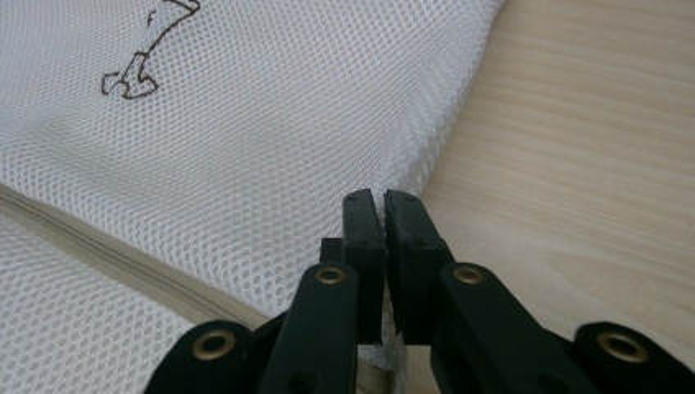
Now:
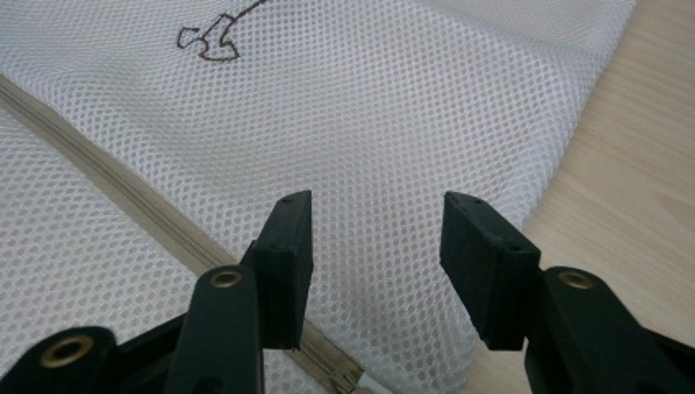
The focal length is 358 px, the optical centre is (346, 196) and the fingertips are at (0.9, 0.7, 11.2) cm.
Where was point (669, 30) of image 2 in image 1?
[547, 26]
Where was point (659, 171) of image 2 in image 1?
[547, 218]
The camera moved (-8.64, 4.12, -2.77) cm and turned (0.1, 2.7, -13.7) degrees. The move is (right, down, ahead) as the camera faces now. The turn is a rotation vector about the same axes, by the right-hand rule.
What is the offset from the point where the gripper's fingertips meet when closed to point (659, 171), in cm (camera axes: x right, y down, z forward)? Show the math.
In image 1: (547, 218)
Lens distortion: small
Without the rotation = (547, 218) rotated by (-0.1, -2.7, 13.7) degrees = (515, 262)
Shift in x = 515 - 659 = -144 px
Pixels from centre = 515 - 346 = 169 px
Depth = (focal length * move right - pixels from centre * move ahead) / shift = (358 * (-8.64) - 169 * (-2.77)) / (-144) = (-3093.12 - (-468.13)) / (-144) = -2624.99 / (-144) = 18.2 cm
Right of the camera ≈ 16.1 cm
Down from the camera ≈ -1.3 cm
Offset = (right, down, depth) - fingertips = (16.1, -1.3, 18.2) - (0.9, 0.7, 11.2) = (15.2, -2.0, 7.0) cm
Between the fingers? no
